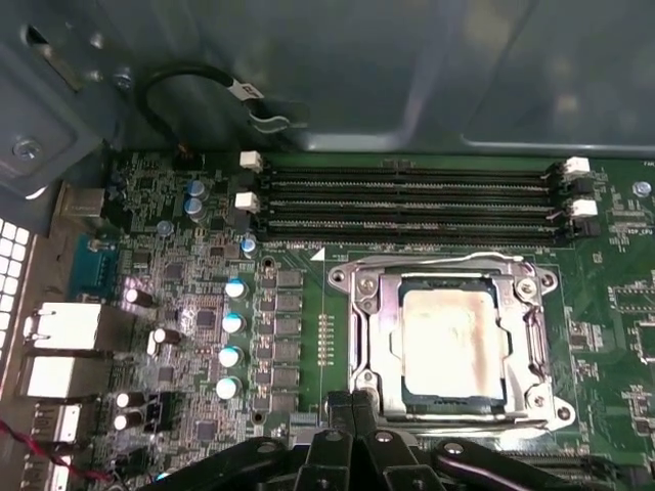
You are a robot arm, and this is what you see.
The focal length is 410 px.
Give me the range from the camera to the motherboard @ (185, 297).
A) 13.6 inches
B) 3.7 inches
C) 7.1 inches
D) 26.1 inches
C
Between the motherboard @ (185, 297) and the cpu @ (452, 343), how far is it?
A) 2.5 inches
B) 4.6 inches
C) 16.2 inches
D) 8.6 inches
B
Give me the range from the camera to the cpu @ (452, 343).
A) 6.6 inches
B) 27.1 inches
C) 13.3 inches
A
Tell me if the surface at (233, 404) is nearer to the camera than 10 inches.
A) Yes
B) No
A
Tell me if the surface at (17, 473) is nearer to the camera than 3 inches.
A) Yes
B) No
B
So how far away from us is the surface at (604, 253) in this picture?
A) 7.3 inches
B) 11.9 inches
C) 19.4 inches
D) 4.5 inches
A
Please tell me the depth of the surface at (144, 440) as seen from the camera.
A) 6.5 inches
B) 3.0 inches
A
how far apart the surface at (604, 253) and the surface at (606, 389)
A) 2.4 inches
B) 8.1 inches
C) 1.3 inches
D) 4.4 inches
A
